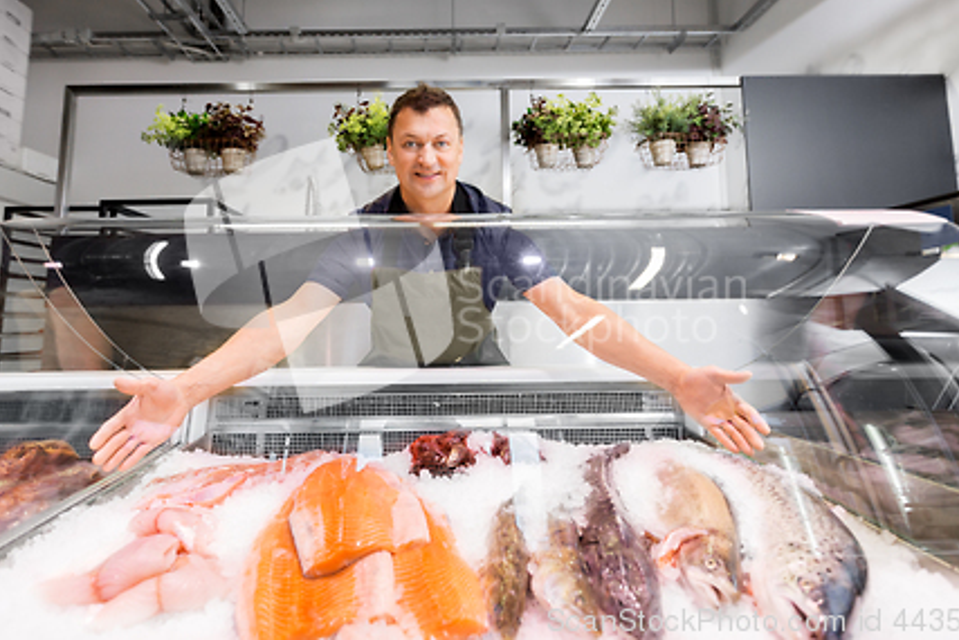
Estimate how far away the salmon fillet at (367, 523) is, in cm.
79.8
